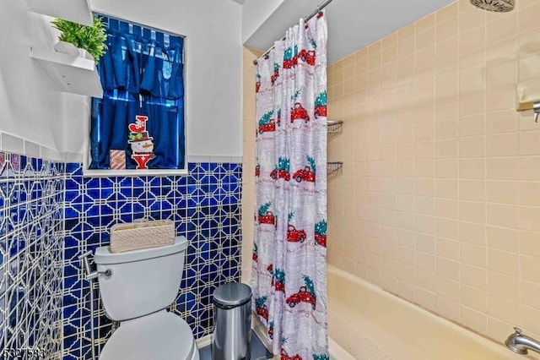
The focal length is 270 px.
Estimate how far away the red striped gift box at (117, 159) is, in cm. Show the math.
Opposite edges: (117, 149), (117, 169)
True size ≈ 11.7 cm
Apparent size = 169 - 149 = 20 px
Distance = focal length × true size / apparent size = 270 × 11.7 / 20 = 157.9 cm
